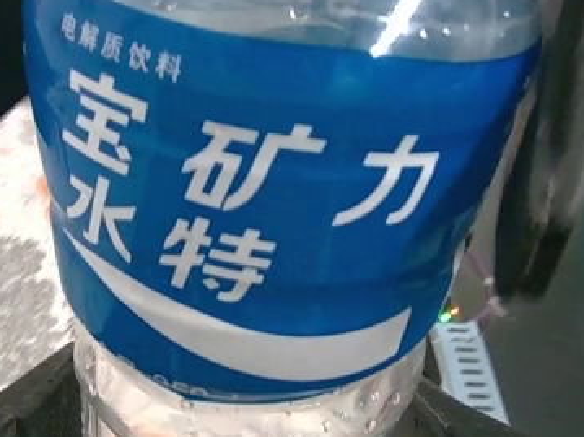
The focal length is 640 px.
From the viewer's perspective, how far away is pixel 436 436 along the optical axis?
0.303 ft

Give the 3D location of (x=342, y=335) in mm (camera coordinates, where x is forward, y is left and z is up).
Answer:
(80, -6, -15)

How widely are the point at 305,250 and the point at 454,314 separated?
1.763 ft

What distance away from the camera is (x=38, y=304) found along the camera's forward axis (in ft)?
1.650

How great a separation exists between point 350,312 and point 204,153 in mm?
28

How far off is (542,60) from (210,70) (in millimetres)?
37

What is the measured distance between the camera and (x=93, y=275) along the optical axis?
0.257 feet

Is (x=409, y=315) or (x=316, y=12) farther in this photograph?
(x=409, y=315)

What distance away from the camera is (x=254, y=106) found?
6.2cm

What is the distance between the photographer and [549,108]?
0.232ft

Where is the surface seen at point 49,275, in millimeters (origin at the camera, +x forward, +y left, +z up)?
(527, 208, -49)

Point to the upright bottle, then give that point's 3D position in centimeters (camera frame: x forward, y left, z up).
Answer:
(278, 213), at (6.8, 0.2, 0.0)

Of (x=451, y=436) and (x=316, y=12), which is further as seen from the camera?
(x=451, y=436)

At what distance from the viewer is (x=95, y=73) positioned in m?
0.065

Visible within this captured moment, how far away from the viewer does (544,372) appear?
21.74 inches

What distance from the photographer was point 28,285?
51.4cm
